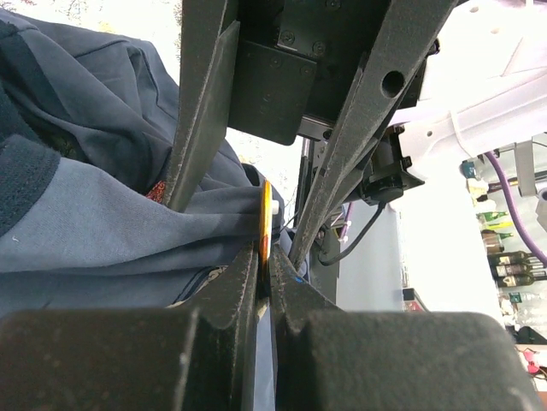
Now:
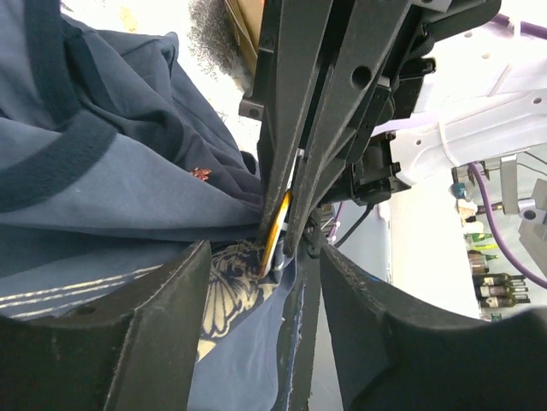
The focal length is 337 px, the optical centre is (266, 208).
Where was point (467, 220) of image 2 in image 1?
[478, 199]
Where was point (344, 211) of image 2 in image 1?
[354, 211]
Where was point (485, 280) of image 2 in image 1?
[501, 259]
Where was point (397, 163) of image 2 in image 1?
[408, 158]
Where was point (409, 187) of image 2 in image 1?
[423, 182]
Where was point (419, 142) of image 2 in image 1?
[430, 133]
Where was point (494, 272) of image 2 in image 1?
[510, 251]
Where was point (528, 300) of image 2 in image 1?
[546, 277]
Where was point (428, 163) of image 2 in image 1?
[442, 158]
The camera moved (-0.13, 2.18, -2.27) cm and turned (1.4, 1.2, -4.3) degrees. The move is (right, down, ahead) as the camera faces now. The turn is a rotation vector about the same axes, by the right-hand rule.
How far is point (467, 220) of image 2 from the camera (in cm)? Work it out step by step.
Same point in image 1: (478, 199)
Lens distortion: small
Without the rotation = (478, 199) rotated by (-1.4, -1.2, 4.3) degrees = (468, 223)
Shift in y = 223 - 220 = 3 px, too small to triangulate
Estimated depth: about 256.9 cm
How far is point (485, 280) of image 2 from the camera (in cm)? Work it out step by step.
Same point in image 1: (501, 259)
Lens distortion: small
Without the rotation = (501, 259) rotated by (-1.4, -1.2, 4.3) degrees = (487, 284)
Shift in y = 284 - 280 = 4 px, too small to triangulate
Estimated depth: about 223.6 cm
